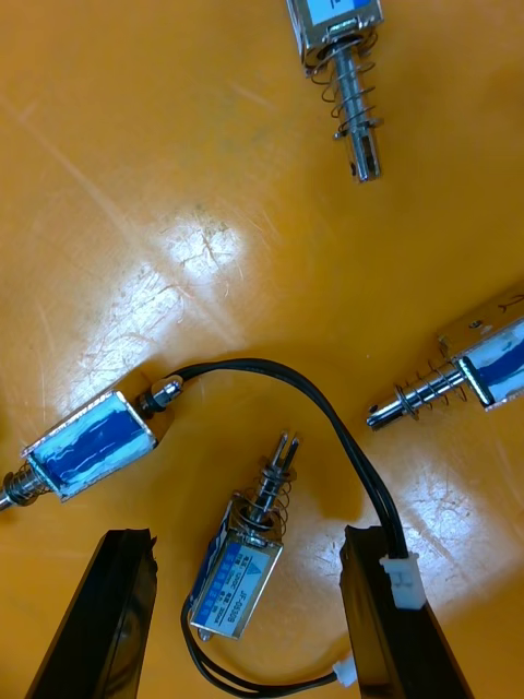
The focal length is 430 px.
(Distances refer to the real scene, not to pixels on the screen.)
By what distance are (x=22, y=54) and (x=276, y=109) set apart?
0.05 metres

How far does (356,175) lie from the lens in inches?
3.22

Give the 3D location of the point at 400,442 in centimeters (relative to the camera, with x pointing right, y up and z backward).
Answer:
(3.6, -2.5, -10.5)

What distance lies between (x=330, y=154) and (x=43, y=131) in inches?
2.43

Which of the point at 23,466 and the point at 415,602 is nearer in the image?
the point at 415,602

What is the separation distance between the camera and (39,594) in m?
0.12

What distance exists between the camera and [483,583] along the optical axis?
114 mm

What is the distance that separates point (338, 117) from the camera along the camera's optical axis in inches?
3.40

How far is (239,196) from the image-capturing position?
93 millimetres

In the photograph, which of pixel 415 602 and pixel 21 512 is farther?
pixel 21 512

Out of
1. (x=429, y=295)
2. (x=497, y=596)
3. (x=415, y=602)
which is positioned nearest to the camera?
(x=415, y=602)

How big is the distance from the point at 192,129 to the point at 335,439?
0.08 meters

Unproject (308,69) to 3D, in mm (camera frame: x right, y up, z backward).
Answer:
(11, 53, -84)

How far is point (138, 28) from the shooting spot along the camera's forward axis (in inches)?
3.37

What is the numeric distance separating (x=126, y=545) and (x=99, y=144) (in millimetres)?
88

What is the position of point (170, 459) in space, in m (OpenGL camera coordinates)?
(-0.021, -0.031, -0.109)

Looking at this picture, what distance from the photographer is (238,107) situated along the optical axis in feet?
0.29

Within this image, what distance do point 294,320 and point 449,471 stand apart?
0.180ft

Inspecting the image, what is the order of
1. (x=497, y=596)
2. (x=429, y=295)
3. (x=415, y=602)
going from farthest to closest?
(x=497, y=596)
(x=429, y=295)
(x=415, y=602)

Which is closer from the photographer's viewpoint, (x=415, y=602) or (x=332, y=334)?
(x=415, y=602)

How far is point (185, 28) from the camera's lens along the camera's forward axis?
0.09 meters

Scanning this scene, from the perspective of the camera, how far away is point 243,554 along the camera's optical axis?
97 mm

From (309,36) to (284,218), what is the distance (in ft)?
0.11
